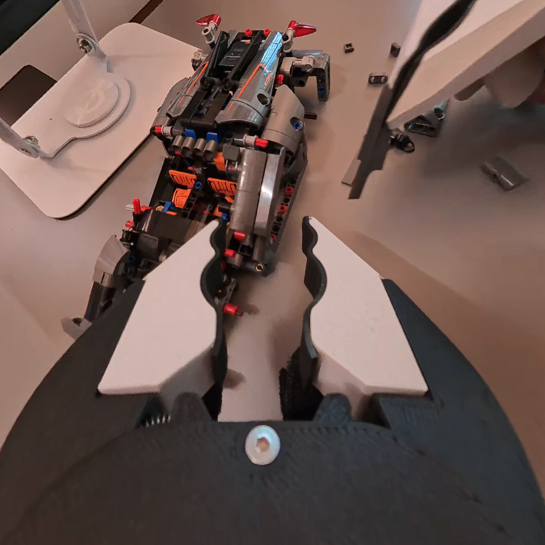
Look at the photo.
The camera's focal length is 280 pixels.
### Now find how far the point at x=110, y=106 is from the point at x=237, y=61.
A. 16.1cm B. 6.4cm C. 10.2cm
A

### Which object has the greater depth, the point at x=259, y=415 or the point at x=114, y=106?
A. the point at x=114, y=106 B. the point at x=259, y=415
A

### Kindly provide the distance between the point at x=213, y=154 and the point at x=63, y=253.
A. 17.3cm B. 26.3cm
A

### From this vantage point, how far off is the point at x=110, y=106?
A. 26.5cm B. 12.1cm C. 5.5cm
A

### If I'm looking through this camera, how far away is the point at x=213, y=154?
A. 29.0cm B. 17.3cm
B

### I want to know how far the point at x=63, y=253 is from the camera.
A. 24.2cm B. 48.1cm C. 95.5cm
A

